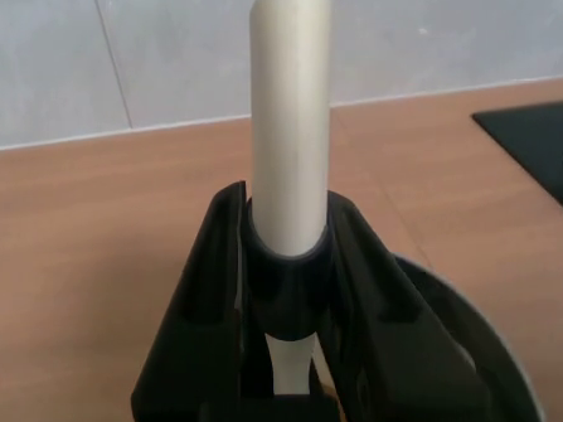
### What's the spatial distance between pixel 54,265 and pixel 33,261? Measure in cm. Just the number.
2.6

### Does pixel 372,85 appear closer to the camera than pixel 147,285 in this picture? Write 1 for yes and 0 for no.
0

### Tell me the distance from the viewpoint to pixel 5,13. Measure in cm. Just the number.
47.6

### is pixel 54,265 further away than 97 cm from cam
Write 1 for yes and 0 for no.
0

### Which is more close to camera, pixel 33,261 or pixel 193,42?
pixel 33,261

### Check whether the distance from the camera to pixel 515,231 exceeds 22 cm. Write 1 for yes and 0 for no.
1

